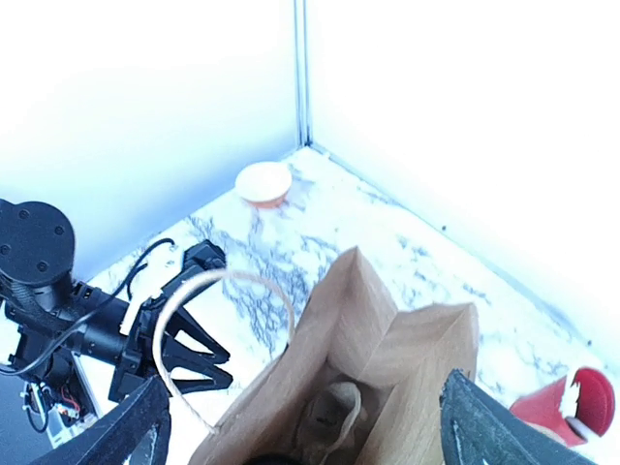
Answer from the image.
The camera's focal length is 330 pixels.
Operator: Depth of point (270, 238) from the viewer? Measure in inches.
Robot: 25.9 inches.
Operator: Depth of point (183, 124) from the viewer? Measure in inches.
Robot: 24.9 inches.
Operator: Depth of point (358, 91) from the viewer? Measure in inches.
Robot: 26.3 inches.
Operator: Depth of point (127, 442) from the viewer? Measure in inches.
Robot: 2.6 inches.
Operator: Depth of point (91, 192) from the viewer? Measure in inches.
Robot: 22.1 inches.
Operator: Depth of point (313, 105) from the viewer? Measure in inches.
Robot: 31.8 inches.
